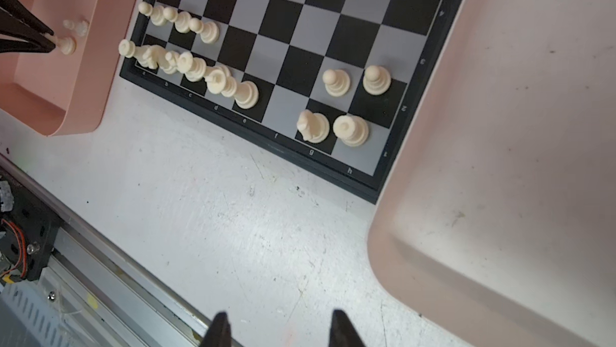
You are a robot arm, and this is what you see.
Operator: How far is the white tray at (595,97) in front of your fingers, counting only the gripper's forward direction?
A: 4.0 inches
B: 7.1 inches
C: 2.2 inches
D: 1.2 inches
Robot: A
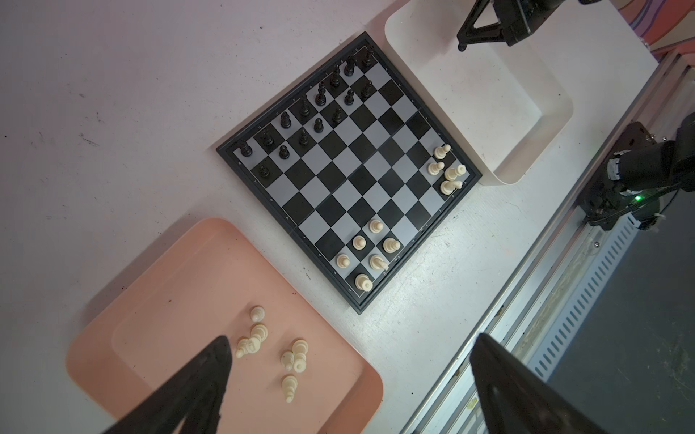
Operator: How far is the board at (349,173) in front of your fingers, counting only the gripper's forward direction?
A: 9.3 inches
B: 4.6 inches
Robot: A
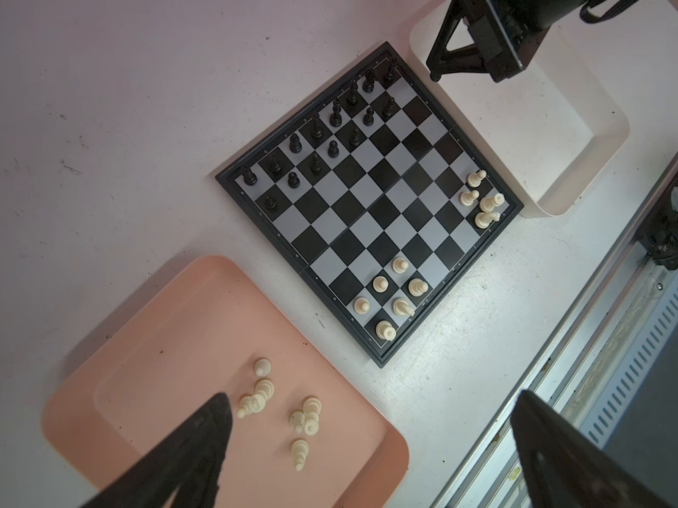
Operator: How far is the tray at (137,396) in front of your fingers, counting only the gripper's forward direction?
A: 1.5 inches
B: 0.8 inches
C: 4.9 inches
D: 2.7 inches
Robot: C
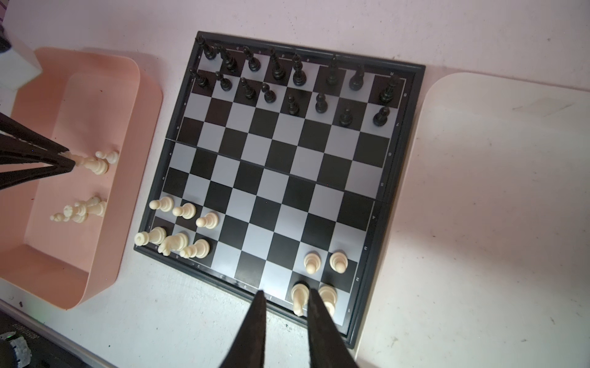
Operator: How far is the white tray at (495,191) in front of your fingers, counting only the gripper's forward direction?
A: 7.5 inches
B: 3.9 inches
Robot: B
